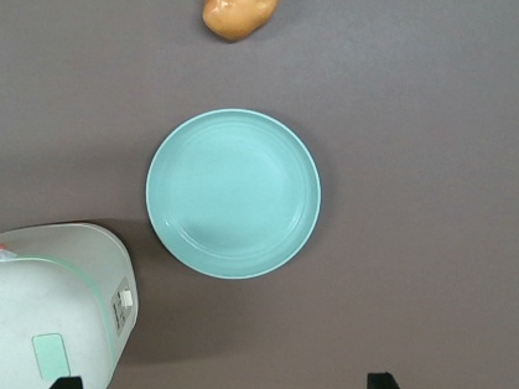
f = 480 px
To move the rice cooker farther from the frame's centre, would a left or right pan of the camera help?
right

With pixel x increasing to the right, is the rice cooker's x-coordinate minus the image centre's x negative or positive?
negative

